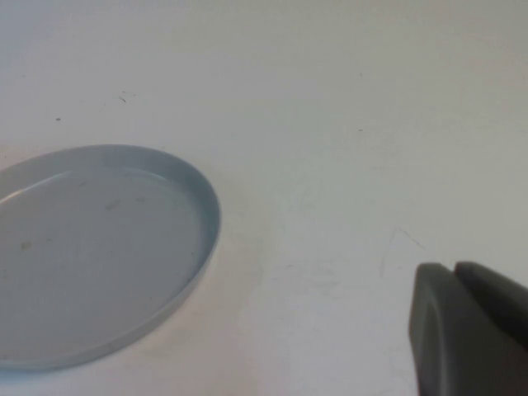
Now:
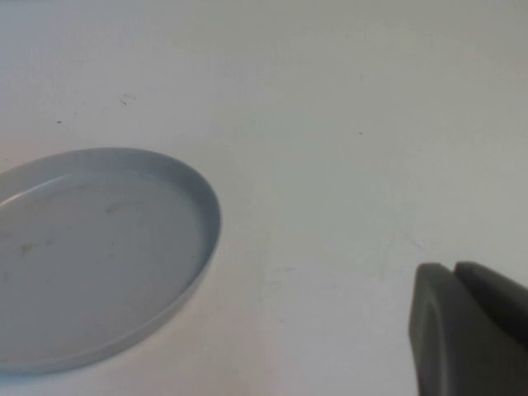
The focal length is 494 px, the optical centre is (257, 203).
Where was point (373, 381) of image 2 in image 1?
[372, 379]
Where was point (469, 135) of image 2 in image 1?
[469, 134]
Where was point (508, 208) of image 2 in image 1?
[508, 206]
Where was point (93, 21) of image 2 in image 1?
[92, 18]
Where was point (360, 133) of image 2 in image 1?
[360, 131]
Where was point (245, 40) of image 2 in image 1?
[245, 37]
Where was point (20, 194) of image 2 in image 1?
[18, 191]
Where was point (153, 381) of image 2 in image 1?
[152, 379]
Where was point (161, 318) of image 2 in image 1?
[160, 316]
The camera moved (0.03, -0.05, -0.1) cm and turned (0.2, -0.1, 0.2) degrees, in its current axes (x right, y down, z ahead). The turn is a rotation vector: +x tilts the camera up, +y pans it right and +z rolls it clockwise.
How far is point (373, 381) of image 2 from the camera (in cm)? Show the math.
Match in image 1: (372, 379)
Lens distortion: small
Corrected for the turn = (372, 379) rotated by (-0.2, 0.1, -0.2) degrees = (374, 381)
Shift in x = 374 - 373 = 1 px, too small to triangulate
Depth ≈ 23.9 cm
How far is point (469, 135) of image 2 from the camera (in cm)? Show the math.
Match in image 1: (469, 134)
Lens distortion: small
Corrected for the turn = (469, 134) rotated by (-0.2, 0.1, -0.2) degrees = (470, 135)
Shift in x = 470 - 469 = 1 px, too small to triangulate
Depth ≈ 39.4 cm
